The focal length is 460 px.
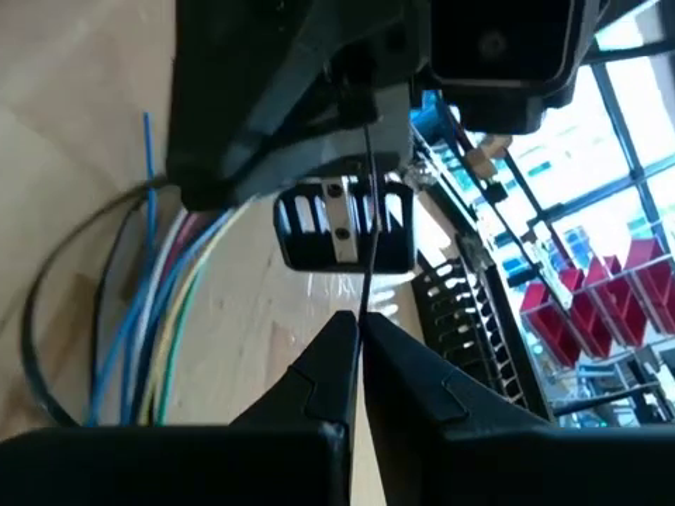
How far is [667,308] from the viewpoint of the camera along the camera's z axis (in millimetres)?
3099

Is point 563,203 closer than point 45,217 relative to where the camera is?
No

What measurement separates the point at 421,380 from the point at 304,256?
0.129m

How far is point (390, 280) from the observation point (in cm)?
36.1

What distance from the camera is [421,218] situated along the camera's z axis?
0.522 m

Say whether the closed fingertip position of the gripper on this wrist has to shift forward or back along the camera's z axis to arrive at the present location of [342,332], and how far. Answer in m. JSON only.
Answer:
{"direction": "back", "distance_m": 0.019}

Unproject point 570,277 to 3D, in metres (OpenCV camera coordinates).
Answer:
(1.692, 0.180, 3.380)

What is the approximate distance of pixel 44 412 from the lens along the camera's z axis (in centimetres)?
11.8

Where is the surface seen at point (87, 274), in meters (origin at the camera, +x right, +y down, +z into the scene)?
(-0.083, 0.007, 0.147)

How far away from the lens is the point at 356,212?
0.182 meters

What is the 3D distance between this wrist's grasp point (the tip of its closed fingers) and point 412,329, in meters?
0.252

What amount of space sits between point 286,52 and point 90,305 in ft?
0.336

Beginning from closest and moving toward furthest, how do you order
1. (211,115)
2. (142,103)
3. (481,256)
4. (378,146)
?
(211,115)
(378,146)
(142,103)
(481,256)

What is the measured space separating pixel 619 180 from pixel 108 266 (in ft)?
12.422

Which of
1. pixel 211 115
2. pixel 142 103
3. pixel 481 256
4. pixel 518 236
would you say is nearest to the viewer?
pixel 211 115

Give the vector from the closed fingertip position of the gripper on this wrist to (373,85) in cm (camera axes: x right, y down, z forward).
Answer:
(0.4, -6.6, 2.0)

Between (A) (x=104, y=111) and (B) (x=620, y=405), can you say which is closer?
(A) (x=104, y=111)

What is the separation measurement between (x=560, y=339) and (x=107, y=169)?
3584 millimetres

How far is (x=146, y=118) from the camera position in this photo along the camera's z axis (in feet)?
0.676

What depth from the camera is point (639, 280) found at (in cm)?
323.1

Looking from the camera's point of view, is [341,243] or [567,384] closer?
[341,243]

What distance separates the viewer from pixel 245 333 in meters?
0.197

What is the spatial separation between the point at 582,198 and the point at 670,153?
1.892ft

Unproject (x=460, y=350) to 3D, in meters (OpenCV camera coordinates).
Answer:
(0.091, 0.073, 0.342)

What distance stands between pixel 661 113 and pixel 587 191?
2.130 ft

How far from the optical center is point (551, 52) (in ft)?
0.453

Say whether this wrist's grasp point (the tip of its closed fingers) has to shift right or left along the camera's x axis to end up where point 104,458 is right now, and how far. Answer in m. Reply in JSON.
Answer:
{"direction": "left", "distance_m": 0.024}
